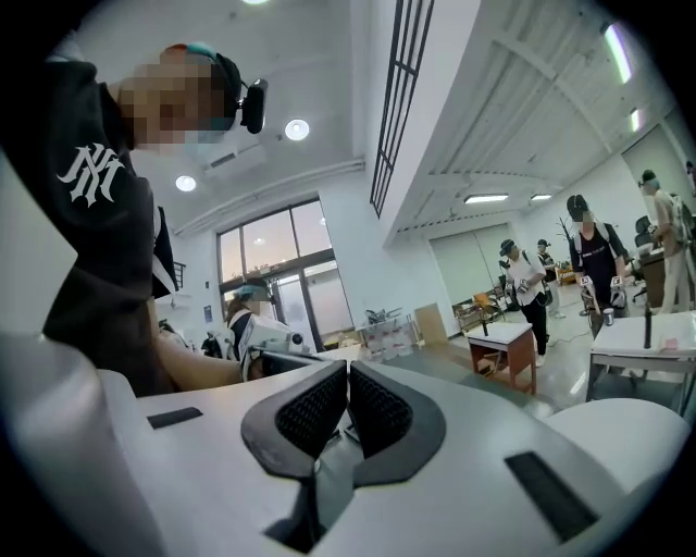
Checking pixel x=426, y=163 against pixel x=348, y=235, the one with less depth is pixel x=426, y=163.
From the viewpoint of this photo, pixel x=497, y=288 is 376 cm away.
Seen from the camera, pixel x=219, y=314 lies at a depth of 367 cm.
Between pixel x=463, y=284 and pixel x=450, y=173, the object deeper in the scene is pixel x=463, y=284.
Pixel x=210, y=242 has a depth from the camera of 389 cm.
